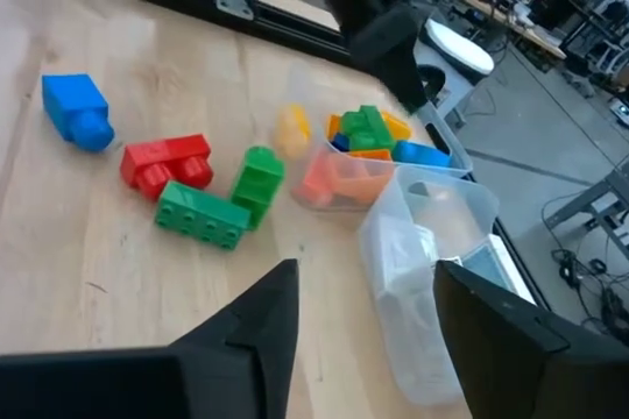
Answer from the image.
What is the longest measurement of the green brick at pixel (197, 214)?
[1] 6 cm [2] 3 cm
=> [1]
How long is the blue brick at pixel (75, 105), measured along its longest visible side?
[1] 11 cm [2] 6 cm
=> [2]
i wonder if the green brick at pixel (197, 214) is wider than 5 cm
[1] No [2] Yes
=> [1]
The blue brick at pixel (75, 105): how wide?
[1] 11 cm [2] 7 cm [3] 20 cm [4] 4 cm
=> [4]
